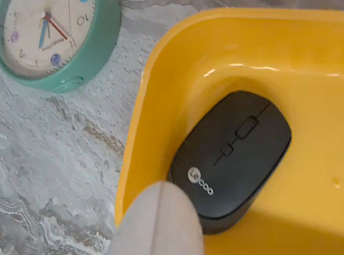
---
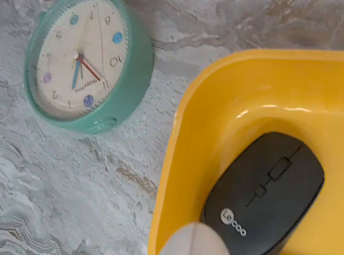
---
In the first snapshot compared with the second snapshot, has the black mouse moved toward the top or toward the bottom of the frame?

toward the top

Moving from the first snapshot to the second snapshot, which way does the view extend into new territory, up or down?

up

